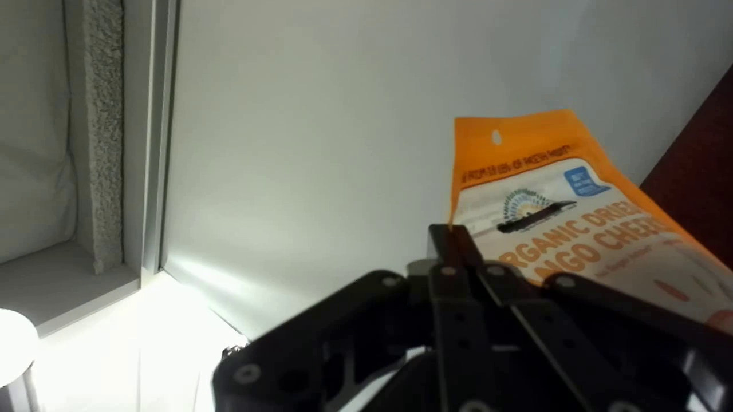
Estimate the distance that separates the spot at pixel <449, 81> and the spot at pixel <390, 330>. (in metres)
1.24 m
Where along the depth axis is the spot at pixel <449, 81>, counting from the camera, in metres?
1.27 m
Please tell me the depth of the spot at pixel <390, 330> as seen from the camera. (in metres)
0.12 m
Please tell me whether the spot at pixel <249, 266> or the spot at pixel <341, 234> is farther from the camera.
the spot at pixel <249, 266>
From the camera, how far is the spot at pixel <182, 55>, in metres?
1.87 m
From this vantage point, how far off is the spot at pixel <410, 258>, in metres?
1.58 m
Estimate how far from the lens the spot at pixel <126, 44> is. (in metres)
1.92 m
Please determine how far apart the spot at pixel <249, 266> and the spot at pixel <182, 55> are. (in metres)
1.05 m
